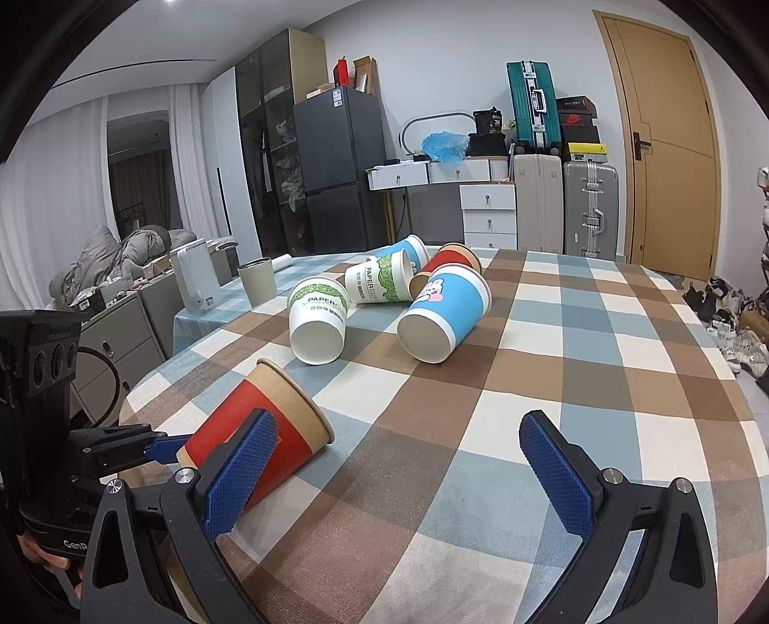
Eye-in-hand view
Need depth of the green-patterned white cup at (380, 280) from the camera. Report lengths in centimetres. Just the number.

40.2

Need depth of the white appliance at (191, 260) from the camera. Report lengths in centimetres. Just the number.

78.1

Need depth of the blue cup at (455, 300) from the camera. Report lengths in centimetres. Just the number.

27.2

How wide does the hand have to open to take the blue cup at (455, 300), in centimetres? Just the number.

6.0

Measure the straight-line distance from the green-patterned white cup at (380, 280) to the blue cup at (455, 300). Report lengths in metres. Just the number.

0.156

